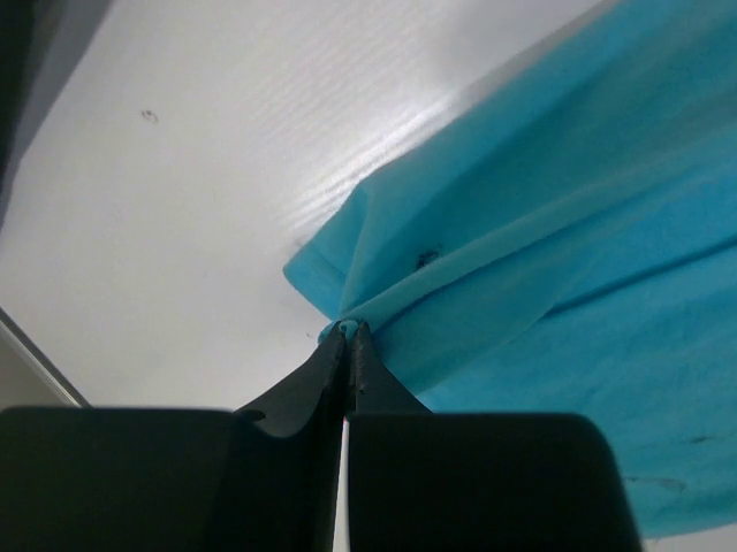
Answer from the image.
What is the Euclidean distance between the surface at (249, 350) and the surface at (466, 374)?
0.104 m

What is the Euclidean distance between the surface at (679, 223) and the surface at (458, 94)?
0.086 m

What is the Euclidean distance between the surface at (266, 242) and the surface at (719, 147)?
0.163 m

